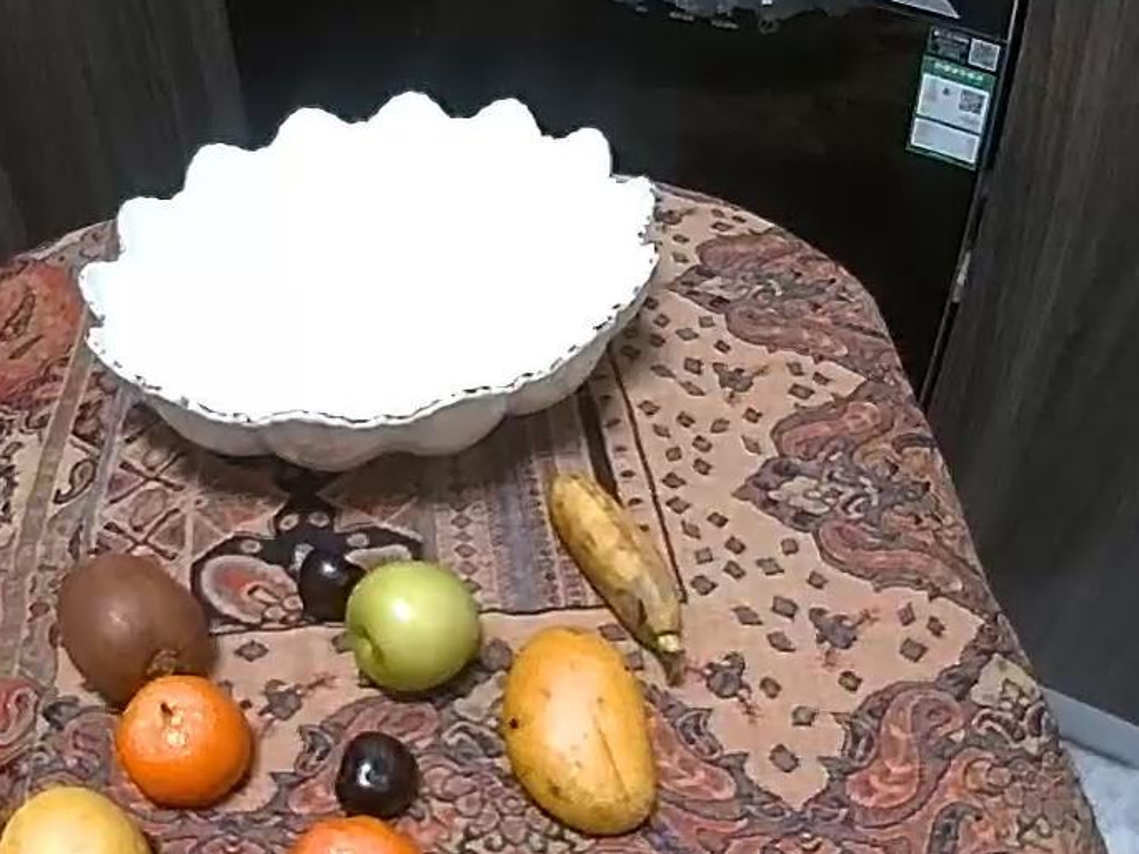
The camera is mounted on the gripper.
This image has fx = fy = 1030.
**Counting pixel rows from the top of the image, which of the built-in dishwasher or the green apple has the lower row index? Answer in JSON.**
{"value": "the built-in dishwasher"}

**If you cut the picture in two and binned the half with the brown kiwi, which half, right or left, did you bin? Answer in JSON.**
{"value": "left"}

**If the built-in dishwasher shifted slightly right in the frame, would the horizontal distance between the built-in dishwasher and the green apple shrink? Answer in JSON.**
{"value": "no"}

**If pixel size alone were used to judge real size, would that method underestimate or overestimate the mango relative to the built-in dishwasher? Answer in JSON.**
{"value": "overestimate"}

**Zoomed in at the top of this image and scrolling down, which of the built-in dishwasher or the brown kiwi comes into view first? Answer in JSON.**
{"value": "the built-in dishwasher"}

**If every pixel's x were replaced by width minus x, which side would the brown kiwi land on, right or left? Answer in JSON.**
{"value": "right"}

